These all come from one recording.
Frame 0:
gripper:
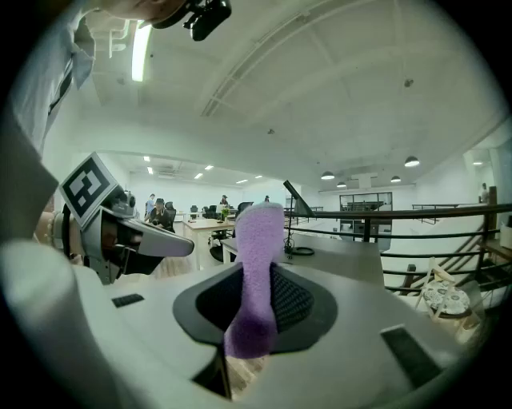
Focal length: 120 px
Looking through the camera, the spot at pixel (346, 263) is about 0.54 metres away.
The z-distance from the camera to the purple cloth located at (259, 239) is 0.10 metres.
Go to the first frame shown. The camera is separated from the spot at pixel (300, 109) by 2.53 metres.
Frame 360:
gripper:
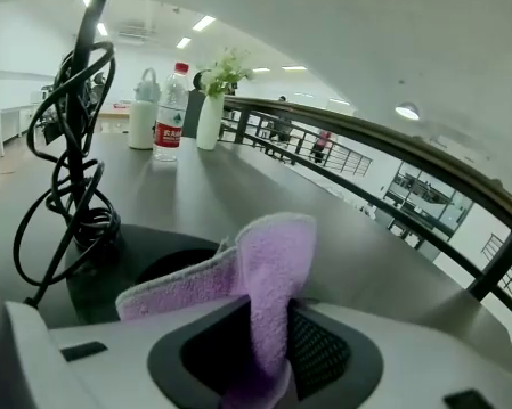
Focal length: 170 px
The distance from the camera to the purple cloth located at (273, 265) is 0.09 metres.
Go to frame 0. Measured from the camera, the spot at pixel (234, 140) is 3.04 metres away.
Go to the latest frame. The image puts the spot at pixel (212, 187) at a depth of 0.33 metres.
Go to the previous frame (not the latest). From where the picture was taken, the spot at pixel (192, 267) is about 1.84 metres away.
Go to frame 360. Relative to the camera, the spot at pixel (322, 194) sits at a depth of 0.49 metres.
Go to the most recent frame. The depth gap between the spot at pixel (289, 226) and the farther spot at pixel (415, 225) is 0.30 metres.
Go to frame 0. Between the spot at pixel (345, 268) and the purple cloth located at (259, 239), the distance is 0.68 metres.
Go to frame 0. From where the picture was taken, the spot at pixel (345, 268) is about 0.49 metres away.
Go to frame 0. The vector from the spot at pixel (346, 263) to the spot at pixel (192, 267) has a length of 2.27 metres.
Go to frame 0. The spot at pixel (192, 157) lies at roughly 2.46 metres from the camera.
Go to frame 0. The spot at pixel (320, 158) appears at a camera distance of 4.58 metres.
